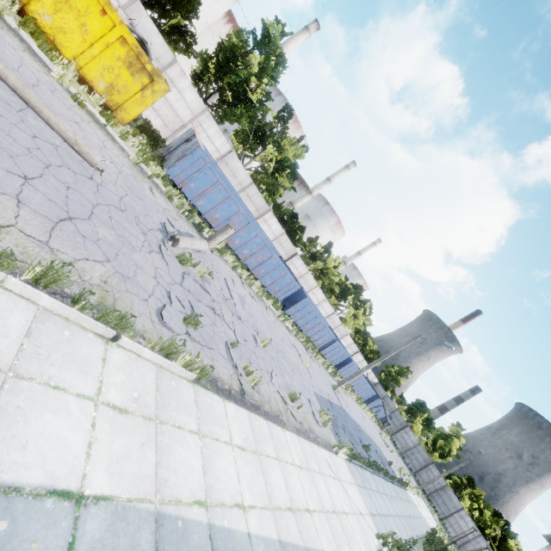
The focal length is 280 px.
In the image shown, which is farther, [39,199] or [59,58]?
[59,58]

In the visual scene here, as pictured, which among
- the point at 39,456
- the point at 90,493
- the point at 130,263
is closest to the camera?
the point at 39,456

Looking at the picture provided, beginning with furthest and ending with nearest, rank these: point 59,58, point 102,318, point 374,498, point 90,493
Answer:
point 374,498
point 59,58
point 102,318
point 90,493

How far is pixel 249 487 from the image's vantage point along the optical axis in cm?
513

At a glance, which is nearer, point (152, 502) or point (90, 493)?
point (90, 493)

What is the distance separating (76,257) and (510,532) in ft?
201

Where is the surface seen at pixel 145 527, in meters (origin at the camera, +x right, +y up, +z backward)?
(-1.45, -2.82, -3.08)

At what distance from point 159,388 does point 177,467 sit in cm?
119

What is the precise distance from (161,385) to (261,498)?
298cm

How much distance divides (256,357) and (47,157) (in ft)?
25.9

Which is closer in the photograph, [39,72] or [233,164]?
[39,72]

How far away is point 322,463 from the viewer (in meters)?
9.44

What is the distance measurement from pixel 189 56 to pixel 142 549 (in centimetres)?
2659

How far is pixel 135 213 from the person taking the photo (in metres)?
7.86

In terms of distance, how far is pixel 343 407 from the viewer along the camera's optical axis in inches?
806

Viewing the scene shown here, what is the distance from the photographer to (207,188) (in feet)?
46.2

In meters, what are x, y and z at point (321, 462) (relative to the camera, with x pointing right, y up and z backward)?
(1.57, -6.40, -9.41)

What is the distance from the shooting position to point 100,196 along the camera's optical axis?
21.6ft

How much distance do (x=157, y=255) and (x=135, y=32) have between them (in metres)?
9.39

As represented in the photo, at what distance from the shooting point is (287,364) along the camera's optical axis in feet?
43.8

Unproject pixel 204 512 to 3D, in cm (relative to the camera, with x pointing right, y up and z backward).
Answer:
(-101, -336, -390)

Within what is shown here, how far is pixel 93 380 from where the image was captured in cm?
357

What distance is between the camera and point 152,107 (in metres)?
17.0
